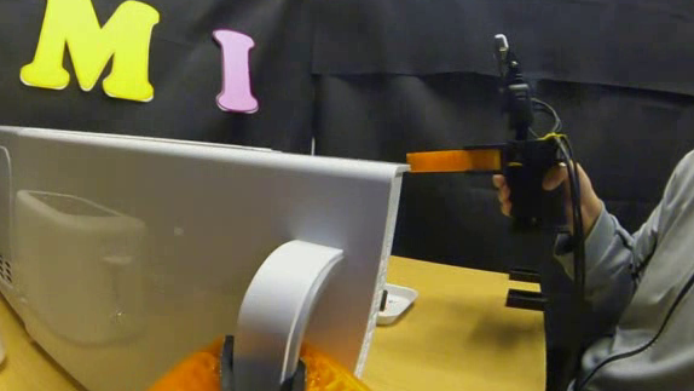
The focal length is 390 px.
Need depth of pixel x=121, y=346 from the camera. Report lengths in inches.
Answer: 7.0 inches.
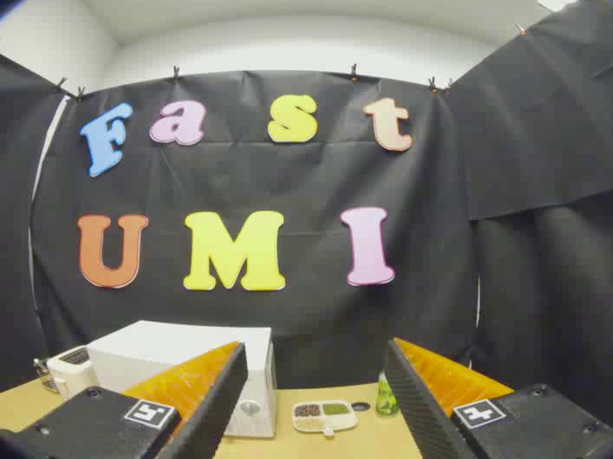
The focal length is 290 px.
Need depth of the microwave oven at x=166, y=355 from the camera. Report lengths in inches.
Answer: 18.9 inches.
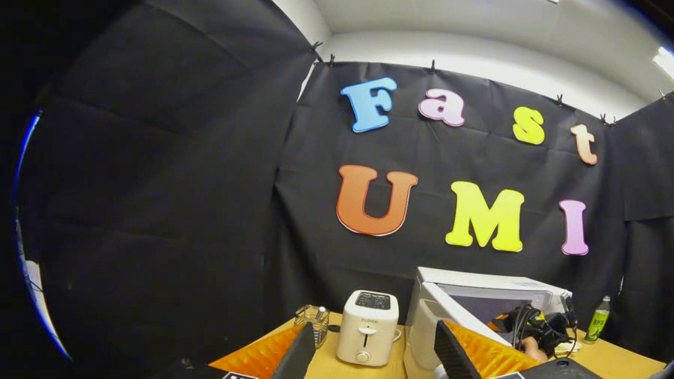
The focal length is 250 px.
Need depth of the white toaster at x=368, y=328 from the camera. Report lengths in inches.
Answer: 14.8 inches.
